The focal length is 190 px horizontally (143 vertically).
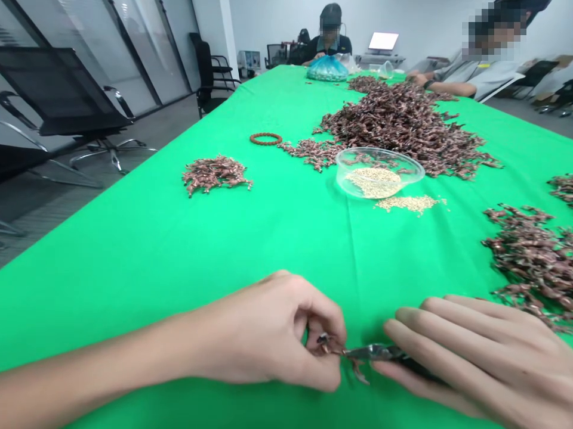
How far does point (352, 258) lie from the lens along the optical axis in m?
0.237

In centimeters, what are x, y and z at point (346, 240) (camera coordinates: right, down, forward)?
(8.2, 4.7, 25.9)

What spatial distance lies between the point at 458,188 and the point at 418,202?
4.77 inches

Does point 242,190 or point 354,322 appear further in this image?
point 242,190

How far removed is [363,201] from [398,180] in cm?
8.4

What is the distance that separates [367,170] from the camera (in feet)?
1.197

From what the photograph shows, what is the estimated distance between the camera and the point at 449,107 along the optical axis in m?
0.813

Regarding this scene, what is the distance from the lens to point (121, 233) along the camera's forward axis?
0.811 feet

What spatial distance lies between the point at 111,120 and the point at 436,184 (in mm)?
2353

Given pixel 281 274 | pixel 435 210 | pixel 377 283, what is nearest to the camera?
pixel 281 274

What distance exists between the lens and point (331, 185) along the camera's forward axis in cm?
35.4

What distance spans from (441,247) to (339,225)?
0.138 meters

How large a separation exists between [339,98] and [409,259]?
101.9 cm

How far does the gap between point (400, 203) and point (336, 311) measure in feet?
0.871

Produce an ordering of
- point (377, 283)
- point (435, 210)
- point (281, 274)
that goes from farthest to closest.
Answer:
point (435, 210), point (377, 283), point (281, 274)

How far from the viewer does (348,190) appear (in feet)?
1.121

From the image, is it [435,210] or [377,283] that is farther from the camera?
[435,210]

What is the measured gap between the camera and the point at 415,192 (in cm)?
35.2

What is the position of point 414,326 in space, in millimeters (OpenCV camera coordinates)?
(87, 101, 129)

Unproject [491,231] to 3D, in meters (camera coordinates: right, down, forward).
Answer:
(0.313, 0.034, 0.289)

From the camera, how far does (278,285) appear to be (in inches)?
5.85

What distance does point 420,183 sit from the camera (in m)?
0.379

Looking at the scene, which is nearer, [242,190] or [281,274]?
[281,274]
